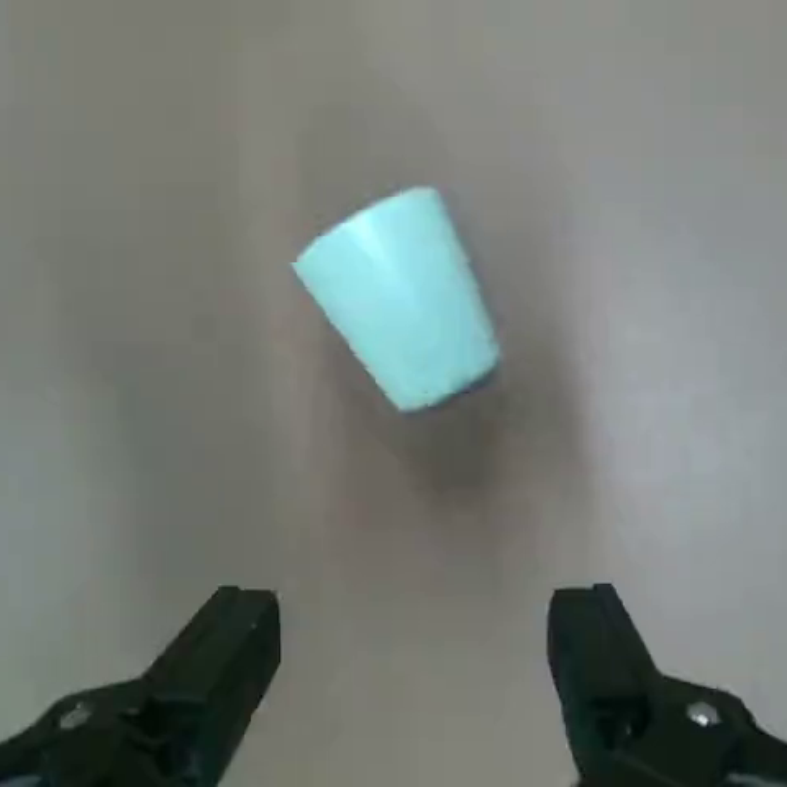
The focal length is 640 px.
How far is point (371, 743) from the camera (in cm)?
34.8
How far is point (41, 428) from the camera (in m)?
0.37
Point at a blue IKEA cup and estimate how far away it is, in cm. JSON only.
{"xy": [391, 279], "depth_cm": 26.7}
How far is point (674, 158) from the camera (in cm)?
30.4
